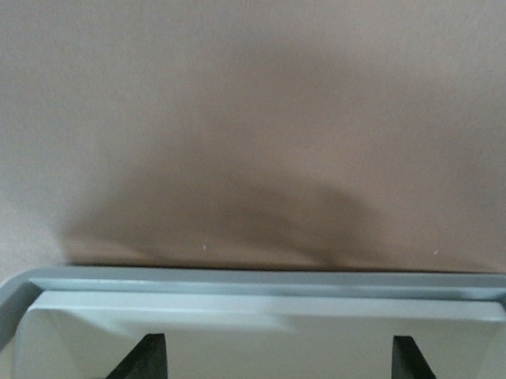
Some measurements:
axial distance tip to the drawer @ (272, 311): 0.025 m
